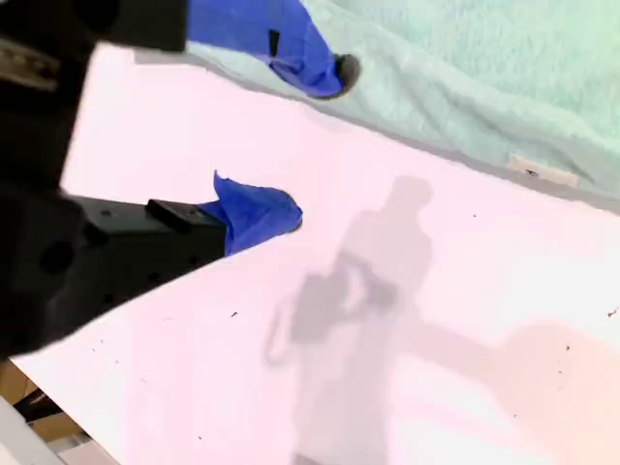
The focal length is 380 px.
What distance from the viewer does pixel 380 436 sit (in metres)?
0.174

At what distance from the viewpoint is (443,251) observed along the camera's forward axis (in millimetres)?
156

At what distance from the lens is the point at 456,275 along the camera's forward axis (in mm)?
153
